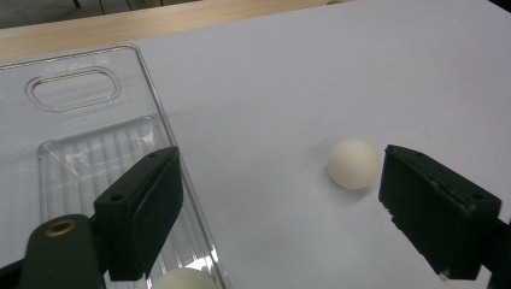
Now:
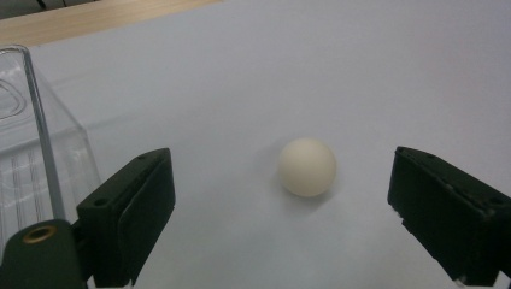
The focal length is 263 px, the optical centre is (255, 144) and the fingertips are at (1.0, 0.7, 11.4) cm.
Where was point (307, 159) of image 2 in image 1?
[354, 157]
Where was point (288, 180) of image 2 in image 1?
[336, 174]
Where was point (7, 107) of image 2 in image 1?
[107, 92]
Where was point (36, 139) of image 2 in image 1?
[128, 120]
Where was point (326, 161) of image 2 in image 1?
[371, 160]
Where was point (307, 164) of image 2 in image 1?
[357, 160]
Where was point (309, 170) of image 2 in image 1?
[358, 165]
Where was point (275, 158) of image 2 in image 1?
[325, 154]
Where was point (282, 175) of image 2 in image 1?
[331, 169]
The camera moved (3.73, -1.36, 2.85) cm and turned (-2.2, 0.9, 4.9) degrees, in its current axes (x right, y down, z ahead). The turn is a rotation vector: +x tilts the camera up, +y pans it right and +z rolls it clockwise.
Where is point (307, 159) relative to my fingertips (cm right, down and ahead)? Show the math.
In image 1: (354, 157)
Lens distortion: small
With the camera's turn undone = (354, 157) rotated by (2.2, -0.9, -4.9) degrees = (350, 139)
Parallax in x = 350 - 307 = 43 px
Pixels from centre = 350 - 255 = 95 px
Depth = (focal length * move right - pixels from centre * move ahead) / parallax = (263 * 3.73 - 95 * 2.85) / 43 = (980.99 - 270.75) / 43 = 710.24 / 43 = 16.5 cm
Right of the camera = (x - centre x) * depth / focal length = (307 - 255) * 16.5 / 263 = 3.3 cm
Down from the camera = (y - centre y) * depth / focal length = (159 - 144) * 16.5 / 263 = 0.9 cm
Offset = (right, down, depth) - fingertips = (3.3, 0.9, 16.5) - (1.0, 0.7, 11.4) = (2.3, 0.2, 5.1) cm
Would closing now pinch that exact spot? no
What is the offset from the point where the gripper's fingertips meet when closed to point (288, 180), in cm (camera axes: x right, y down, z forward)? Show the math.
In image 1: (336, 174)
Lens distortion: small
With the camera's turn undone = (336, 174) rotated by (2.2, -0.9, -4.9) degrees = (333, 157)
Parallax in x = 333 - 288 = 45 px
Pixels from centre = 333 - 255 = 78 px
Depth = (focal length * move right - pixels from centre * move ahead) / parallax = (263 * 3.73 - 78 * 2.85) / 45 = (980.99 - 222.3) / 45 = 758.69 / 45 = 16.9 cm
Right of the camera = (x - centre x) * depth / focal length = (288 - 255) * 16.9 / 263 = 2.1 cm
Down from the camera = (y - centre y) * depth / focal length = (180 - 144) * 16.9 / 263 = 2.3 cm
Offset = (right, down, depth) - fingertips = (2.1, 2.3, 16.9) - (1.0, 0.7, 11.4) = (1.1, 1.6, 5.5) cm
Would closing now pinch that exact spot? no
